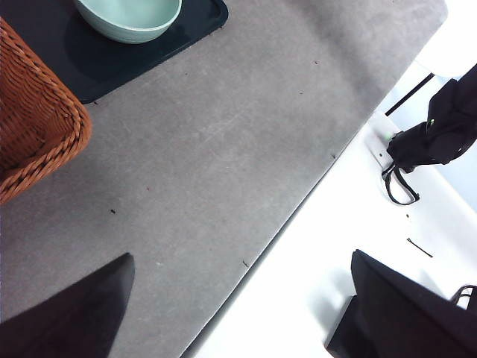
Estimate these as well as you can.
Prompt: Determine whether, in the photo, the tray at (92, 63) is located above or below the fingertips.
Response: above

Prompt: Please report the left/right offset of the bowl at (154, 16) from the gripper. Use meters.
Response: left 0.108 meters

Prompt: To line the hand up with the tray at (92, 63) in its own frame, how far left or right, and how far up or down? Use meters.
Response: left 0.171 meters, then up 0.059 meters

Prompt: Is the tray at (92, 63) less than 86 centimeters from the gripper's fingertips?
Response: yes

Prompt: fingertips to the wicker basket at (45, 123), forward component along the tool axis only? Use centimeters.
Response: 21.3 centimeters

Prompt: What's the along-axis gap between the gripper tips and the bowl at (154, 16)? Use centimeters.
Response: 34.5 centimeters

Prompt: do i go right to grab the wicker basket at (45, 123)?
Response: no

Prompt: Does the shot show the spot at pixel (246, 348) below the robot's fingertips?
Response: yes

